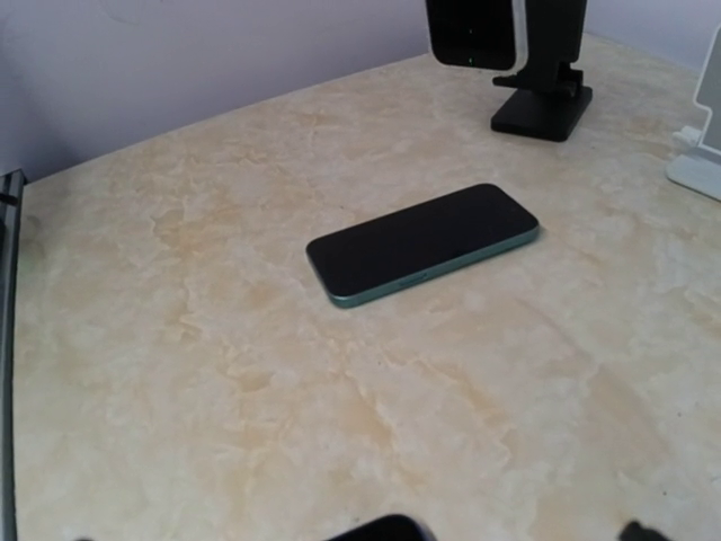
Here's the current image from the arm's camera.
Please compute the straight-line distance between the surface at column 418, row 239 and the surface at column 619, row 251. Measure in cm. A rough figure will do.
13 cm
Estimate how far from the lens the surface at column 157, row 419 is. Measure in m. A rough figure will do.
0.29 m
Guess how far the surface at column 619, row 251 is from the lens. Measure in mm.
349 mm
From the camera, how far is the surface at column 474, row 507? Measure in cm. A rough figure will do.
23 cm
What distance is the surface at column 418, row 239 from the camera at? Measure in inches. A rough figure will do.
15 in
